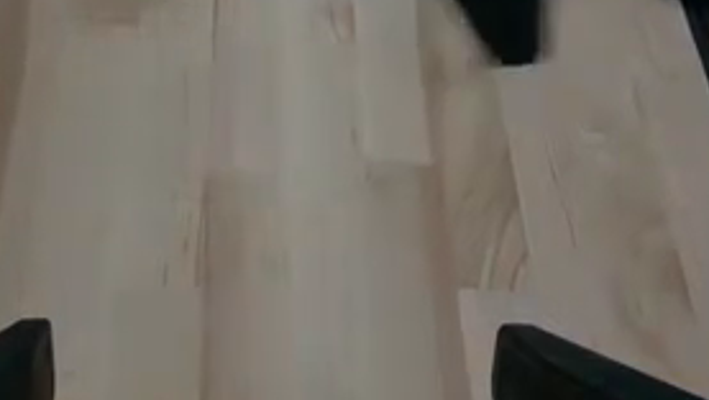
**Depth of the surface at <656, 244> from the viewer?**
522 mm

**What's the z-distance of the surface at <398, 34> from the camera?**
559 mm

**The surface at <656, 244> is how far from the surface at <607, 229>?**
30 mm

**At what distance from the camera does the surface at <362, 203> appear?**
483 mm

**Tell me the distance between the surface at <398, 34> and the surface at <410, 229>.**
147 mm

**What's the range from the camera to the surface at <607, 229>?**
518 mm

